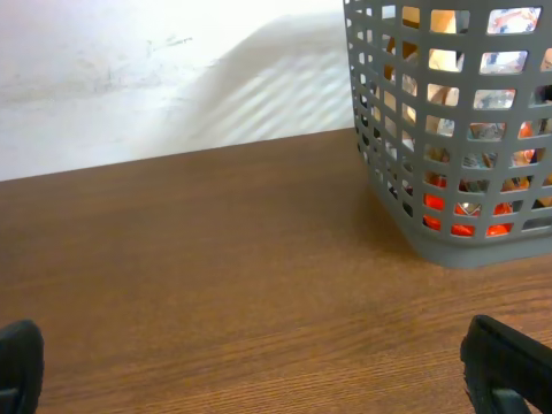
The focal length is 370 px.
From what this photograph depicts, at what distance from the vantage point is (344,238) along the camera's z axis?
394 mm

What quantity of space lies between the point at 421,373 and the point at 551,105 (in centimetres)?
19.7

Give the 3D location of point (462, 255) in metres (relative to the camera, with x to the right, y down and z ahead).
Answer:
(0.168, 0.044, 0.335)

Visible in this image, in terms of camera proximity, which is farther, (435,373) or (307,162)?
(307,162)

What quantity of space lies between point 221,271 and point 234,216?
0.308 feet

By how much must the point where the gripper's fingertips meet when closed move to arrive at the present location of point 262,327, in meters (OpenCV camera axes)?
(-0.010, 0.065, 0.213)

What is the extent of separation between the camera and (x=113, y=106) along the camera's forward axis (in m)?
0.56

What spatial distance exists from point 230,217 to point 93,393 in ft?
0.75

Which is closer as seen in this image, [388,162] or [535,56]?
[535,56]

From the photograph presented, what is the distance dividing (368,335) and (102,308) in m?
0.24

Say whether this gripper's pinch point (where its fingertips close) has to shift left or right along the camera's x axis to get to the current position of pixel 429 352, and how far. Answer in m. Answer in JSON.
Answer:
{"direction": "right", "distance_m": 0.115}

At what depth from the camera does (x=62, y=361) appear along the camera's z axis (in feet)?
0.26

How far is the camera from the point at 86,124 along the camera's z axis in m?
0.57

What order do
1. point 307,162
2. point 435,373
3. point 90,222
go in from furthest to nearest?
point 307,162
point 90,222
point 435,373

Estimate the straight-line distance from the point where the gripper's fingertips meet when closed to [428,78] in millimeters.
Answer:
222

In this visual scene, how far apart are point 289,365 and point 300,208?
8.17 inches

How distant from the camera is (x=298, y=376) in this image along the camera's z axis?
26.9cm

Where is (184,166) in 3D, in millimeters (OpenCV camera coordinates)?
(-141, -63, 575)

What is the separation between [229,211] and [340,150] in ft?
0.70

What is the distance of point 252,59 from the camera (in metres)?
0.55

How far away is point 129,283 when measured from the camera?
36.8 centimetres

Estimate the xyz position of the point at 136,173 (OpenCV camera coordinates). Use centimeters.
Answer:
(-21.5, -5.2, 57.2)

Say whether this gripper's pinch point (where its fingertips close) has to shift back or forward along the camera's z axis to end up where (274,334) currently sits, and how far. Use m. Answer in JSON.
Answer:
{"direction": "forward", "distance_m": 0.207}

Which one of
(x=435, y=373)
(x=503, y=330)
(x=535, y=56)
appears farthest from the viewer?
(x=435, y=373)

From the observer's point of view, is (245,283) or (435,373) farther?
(245,283)

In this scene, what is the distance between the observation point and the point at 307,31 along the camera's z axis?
0.54 metres

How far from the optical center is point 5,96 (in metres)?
0.53
